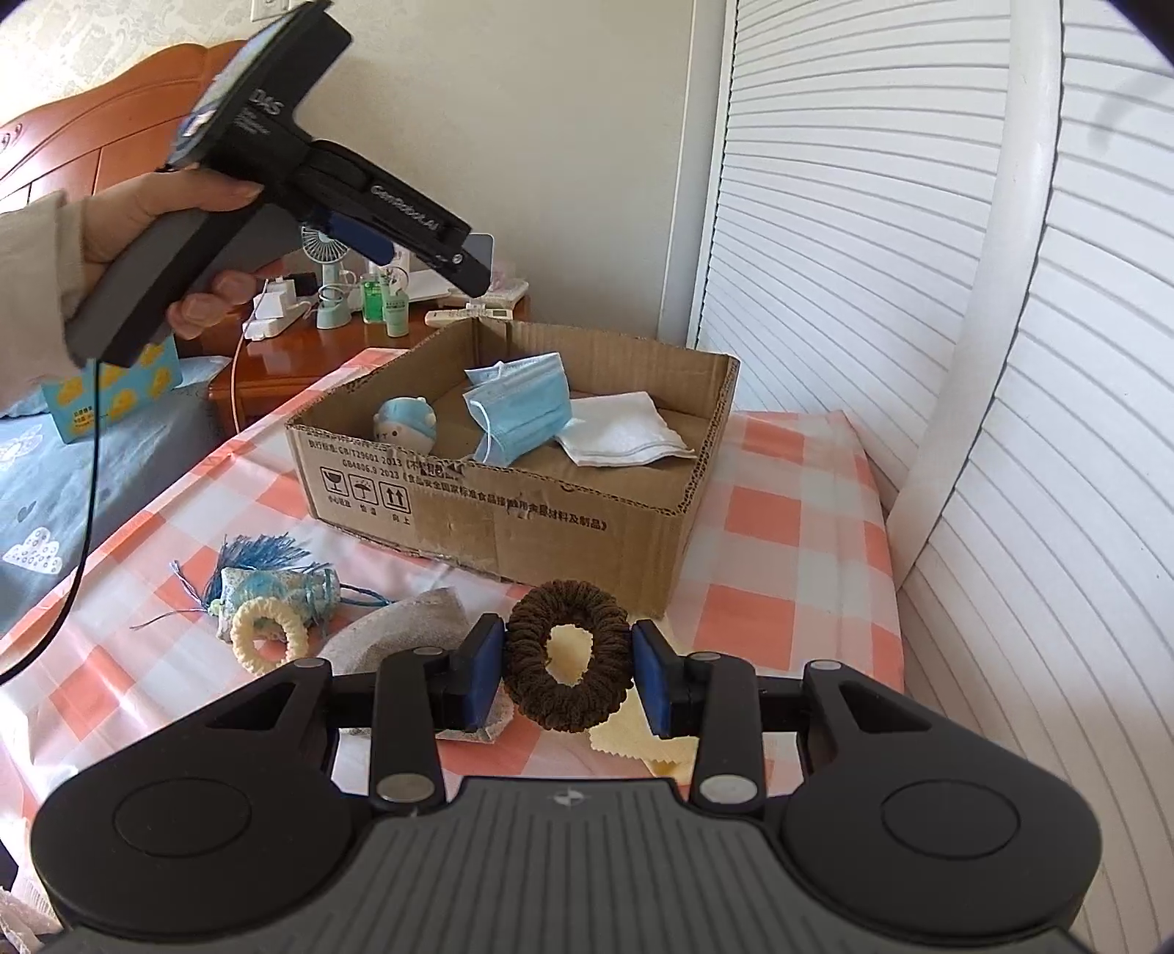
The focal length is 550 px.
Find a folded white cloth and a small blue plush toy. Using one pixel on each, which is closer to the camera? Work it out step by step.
Folded white cloth: pixel (624, 441), depth ≈ 40.7 cm
Small blue plush toy: pixel (408, 426), depth ≈ 35.9 cm
Comparison: 35.9 < 40.7
Answer: small blue plush toy
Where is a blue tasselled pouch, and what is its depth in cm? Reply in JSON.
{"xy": [287, 580], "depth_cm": 27.8}
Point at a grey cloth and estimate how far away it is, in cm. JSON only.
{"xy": [419, 624], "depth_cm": 24.2}
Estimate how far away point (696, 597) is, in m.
0.315
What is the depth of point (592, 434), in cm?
41.9
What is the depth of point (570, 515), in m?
0.270
